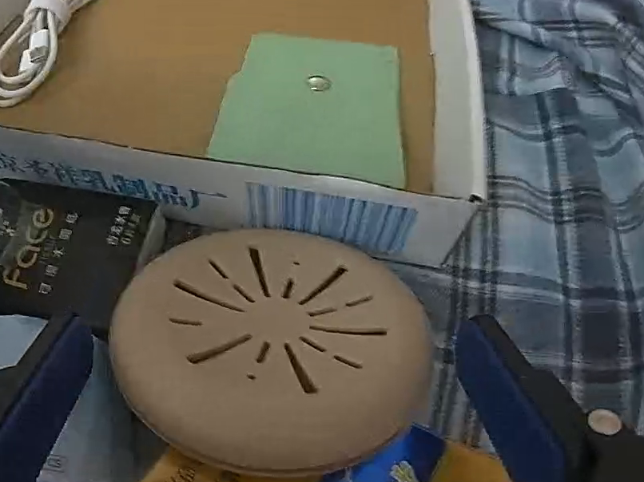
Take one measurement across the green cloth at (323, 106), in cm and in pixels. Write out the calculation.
Physical size ≈ 7.0 cm
Edge pixels: (226, 91), (399, 118)
Size in the image = √((399 − 226)² + (118 − 91)²) = 175 px
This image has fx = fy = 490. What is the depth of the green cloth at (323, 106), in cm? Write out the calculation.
Depth = focal length × physical size / size in the image = 490 × 7.0 / 175 = 19.6 cm
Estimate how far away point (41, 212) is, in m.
0.147
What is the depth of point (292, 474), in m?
0.088
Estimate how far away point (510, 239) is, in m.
0.162
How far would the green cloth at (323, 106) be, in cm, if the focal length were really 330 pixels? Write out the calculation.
Depth = focal length × physical size / size in the image = 330 × 7.0 / 175 = 13.2 cm
